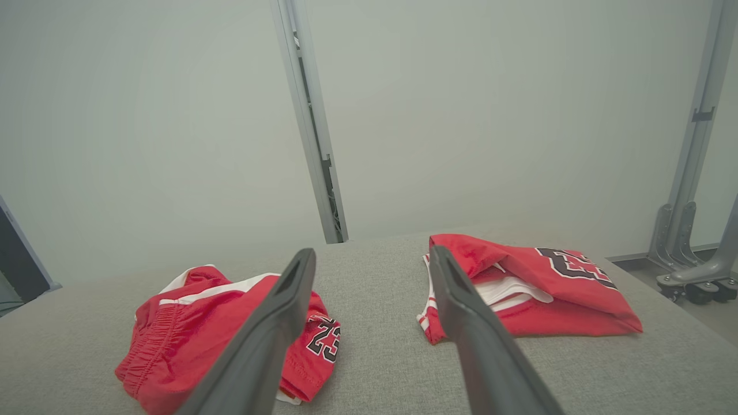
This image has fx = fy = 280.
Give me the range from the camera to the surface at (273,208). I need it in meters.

Roughly 0.820 m from the viewpoint.

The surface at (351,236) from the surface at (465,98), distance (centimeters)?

Around 48.8 cm, point to point.

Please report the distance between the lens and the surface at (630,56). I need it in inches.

26.3 in.

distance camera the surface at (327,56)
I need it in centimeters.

I'd say 69.5 cm.

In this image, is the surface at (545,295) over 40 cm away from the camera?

No.

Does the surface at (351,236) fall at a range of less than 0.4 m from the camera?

No.

